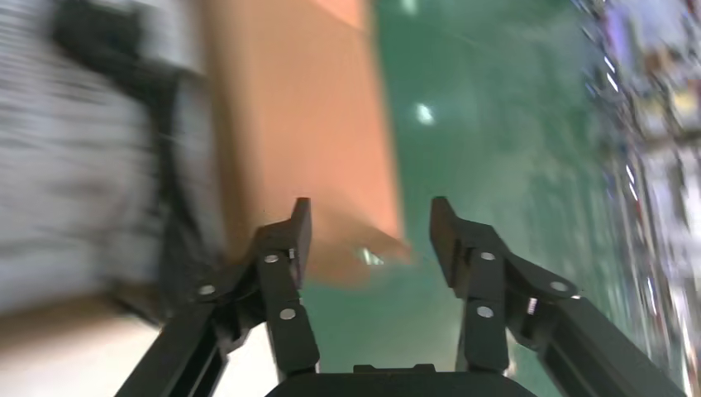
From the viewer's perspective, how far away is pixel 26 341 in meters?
0.183

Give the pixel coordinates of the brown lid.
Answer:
(298,123)
